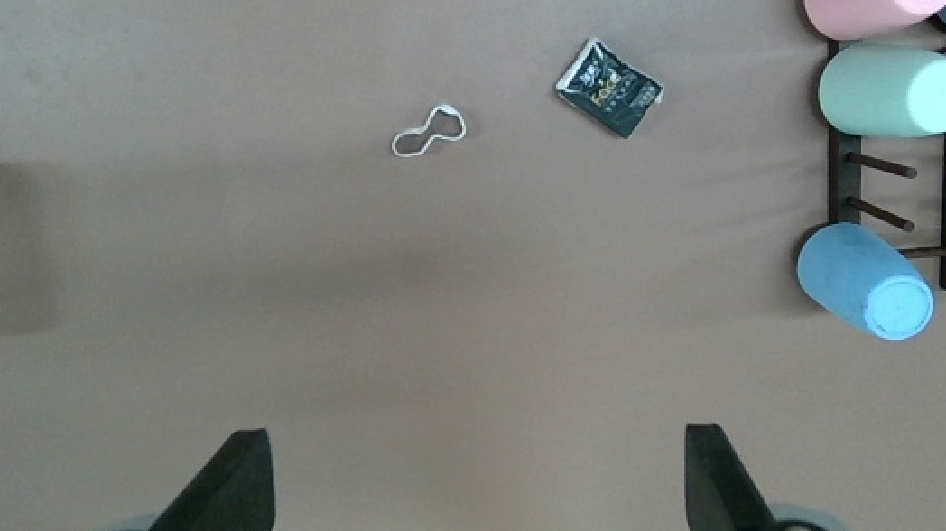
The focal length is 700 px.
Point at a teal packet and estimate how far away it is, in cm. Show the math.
Position in the image: (600, 83)
Opposite edges: (573, 63), (643, 115)
Span in pixels = sqrt((643 - 573)**2 + (115 - 63)**2) = 87 px
Actual span ~ 7.4 cm
Depth = focal length * actual span / span in pixels = 700 * 7.4 / 87 = 59.5 cm
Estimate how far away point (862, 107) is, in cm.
54.2
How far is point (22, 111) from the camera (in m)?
0.60
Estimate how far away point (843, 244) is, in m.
0.57
